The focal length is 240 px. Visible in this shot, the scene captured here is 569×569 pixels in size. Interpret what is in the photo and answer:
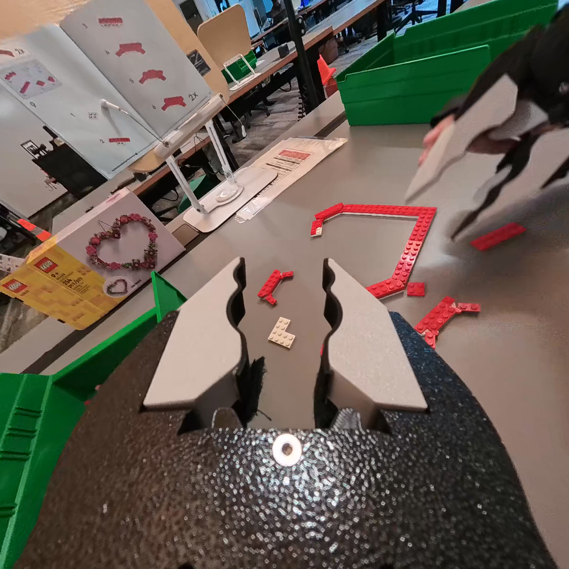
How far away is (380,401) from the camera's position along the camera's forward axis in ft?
0.205

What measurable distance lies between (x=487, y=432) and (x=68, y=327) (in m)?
0.646

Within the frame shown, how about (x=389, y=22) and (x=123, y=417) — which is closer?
(x=123, y=417)

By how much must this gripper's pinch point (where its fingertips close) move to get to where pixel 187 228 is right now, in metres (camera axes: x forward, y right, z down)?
(0.410, -0.229, -0.117)

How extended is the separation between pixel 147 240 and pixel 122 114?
0.198 m

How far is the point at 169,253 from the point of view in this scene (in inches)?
18.91

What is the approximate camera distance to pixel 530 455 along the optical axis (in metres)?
0.158

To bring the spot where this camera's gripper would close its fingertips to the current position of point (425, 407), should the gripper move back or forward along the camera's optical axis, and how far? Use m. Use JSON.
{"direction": "back", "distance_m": 0.091}

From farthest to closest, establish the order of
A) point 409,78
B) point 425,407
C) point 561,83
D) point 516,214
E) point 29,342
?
point 29,342, point 409,78, point 516,214, point 561,83, point 425,407

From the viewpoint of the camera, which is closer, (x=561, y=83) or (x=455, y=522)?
(x=455, y=522)

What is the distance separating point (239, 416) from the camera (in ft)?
0.806

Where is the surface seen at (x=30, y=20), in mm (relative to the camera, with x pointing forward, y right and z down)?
(308, -328, -341)

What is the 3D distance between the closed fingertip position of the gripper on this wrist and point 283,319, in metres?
0.155

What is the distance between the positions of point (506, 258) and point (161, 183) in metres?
1.790

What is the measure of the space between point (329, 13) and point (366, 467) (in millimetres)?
6462

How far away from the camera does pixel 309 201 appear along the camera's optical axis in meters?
0.443

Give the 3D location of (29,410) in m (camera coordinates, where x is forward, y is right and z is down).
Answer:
(0.272, -0.291, 0.144)

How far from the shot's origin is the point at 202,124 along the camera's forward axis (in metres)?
0.465

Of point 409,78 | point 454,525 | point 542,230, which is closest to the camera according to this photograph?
point 454,525

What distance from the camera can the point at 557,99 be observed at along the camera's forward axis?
17.2cm

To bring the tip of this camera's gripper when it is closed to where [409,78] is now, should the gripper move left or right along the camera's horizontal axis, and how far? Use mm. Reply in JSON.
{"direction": "right", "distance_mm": 216}

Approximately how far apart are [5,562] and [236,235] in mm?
437

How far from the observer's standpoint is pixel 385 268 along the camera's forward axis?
0.291 meters

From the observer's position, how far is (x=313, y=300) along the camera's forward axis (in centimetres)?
30.1

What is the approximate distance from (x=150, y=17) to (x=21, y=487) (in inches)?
24.51

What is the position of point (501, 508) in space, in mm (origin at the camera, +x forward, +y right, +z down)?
(45, 41, 43)
